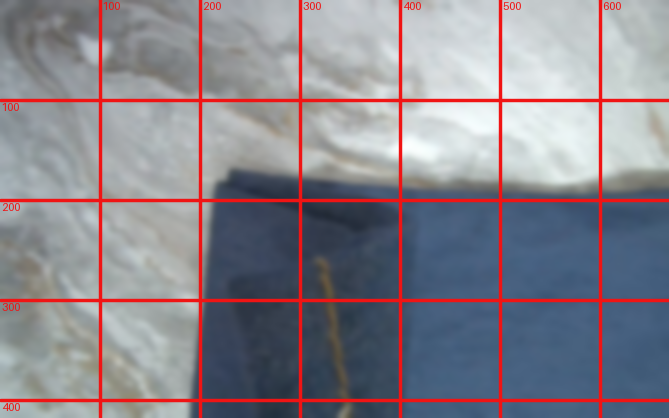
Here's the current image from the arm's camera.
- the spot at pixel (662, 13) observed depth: 0.245m
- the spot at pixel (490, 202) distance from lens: 0.243m
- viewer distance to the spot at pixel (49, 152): 0.248m
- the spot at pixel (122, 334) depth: 0.250m
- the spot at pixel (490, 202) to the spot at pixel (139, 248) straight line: 0.259m
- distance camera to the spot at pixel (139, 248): 0.249m
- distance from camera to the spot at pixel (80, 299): 0.250m
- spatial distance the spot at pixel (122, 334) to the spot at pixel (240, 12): 0.232m
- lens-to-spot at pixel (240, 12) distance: 0.246m
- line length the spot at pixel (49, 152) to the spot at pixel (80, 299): 0.099m
